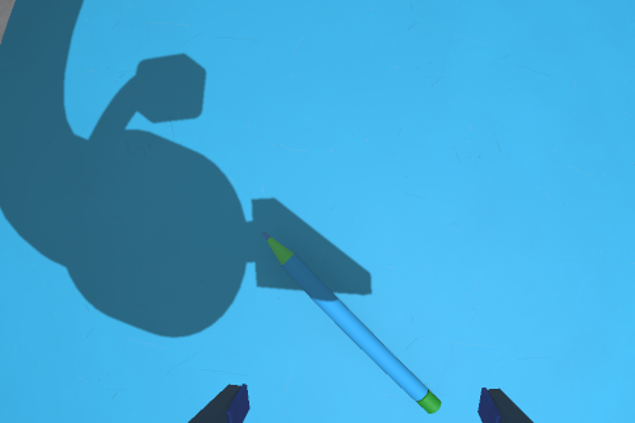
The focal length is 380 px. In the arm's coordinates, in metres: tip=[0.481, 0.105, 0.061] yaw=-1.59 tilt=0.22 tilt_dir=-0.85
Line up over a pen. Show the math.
Pen: at (353, 326)
Where the gripper would land: (339, 338)
Error right in the picture ~ 0.006 m
Error up in the picture ~ 0.008 m
Picture right, in the arm's axes = (cos(yaw), sin(yaw)) = (cos(-1.59), sin(-1.59)) = (-0.019, -1.000)
Picture up, in the arm's axes = (-sin(yaw), cos(yaw)) = (1.000, -0.019)
Move = error right * picture right + error up * picture up = 0.006 * (-0.019, -1.000) + 0.008 * (1.000, -0.019) = (0.008, -0.006) m
New position = tip + move = (0.481, 0.105) + (0.008, -0.006) = (0.489, 0.099) m
Distance to move = sqrt(0.008**2 + (-0.006)**2) = 0.010 m
Already lined up (within 0.02 m)? 0.010 < 0.02, so yes
